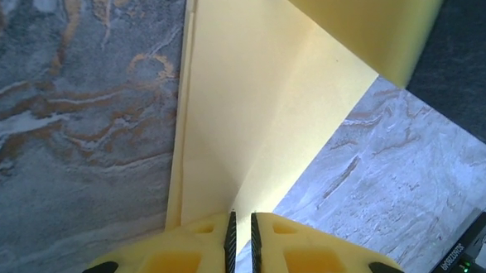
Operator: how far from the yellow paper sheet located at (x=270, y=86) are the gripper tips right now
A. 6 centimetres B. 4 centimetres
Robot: B
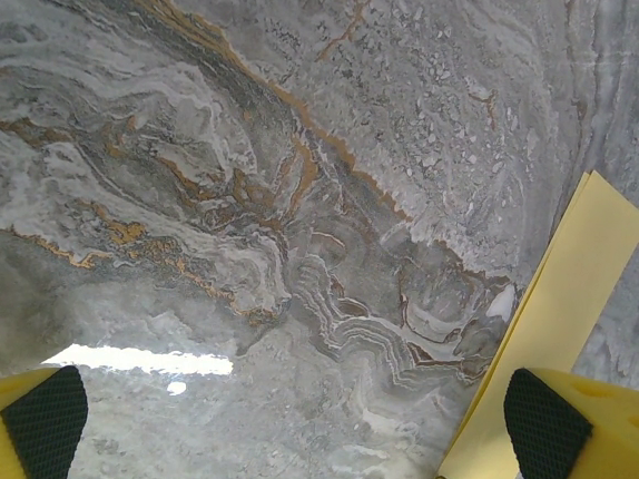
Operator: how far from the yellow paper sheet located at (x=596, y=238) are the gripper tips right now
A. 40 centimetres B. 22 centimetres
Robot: B
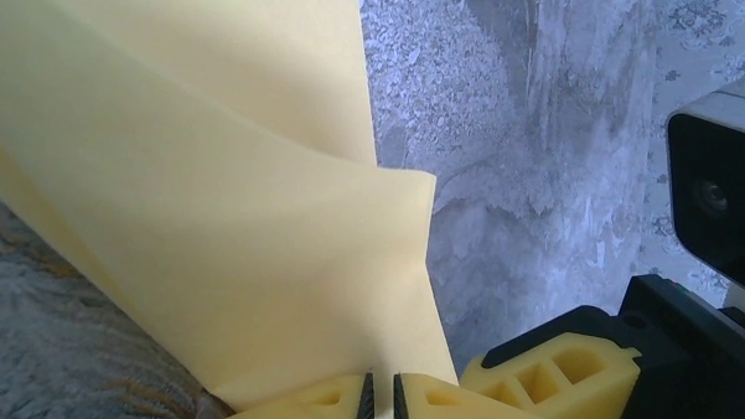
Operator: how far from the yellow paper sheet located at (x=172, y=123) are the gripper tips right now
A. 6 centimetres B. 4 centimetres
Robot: A
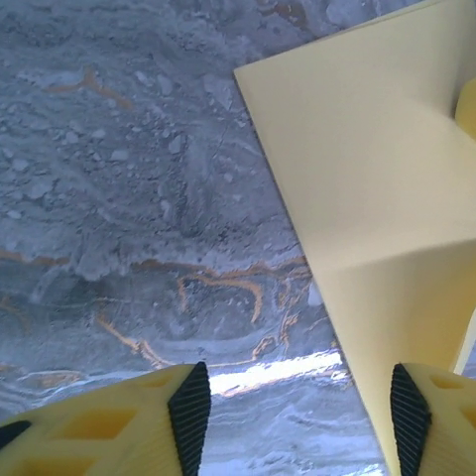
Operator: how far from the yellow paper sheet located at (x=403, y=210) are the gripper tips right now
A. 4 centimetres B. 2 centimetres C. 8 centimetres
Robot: C
